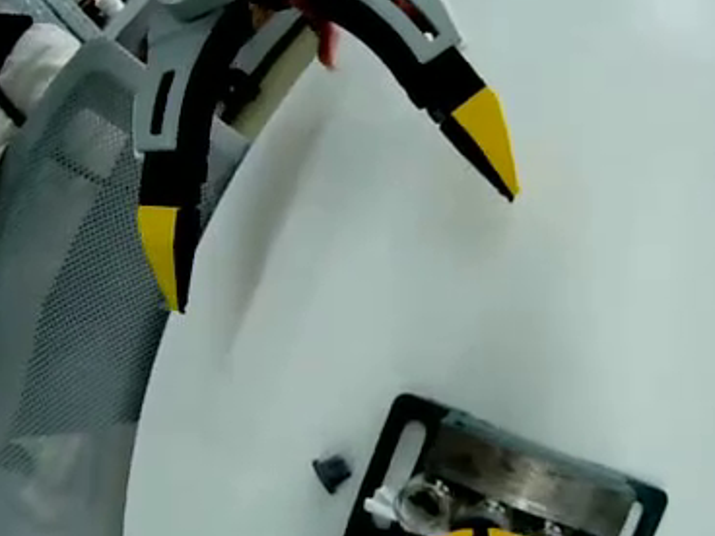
Q: From the camera's point of view, is point 306,441 or the vials at 412,505 farther away?
A: point 306,441
Q: From the camera's point of view, is point 319,410 or point 618,272 farther away?
A: point 319,410
Q: From the camera's point of view, is point 533,342 or point 605,53 farther away?
A: point 605,53
Q: From the camera's point of view, is point 679,323 or point 649,76 farther away?
A: point 649,76
